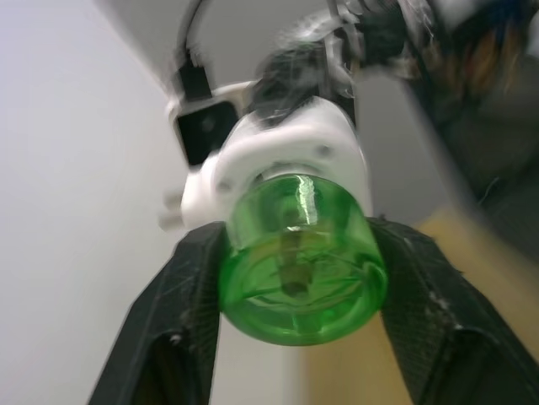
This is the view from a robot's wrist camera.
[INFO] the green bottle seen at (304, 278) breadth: 3.7 centimeters
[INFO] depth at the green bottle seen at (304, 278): 8.1 centimeters
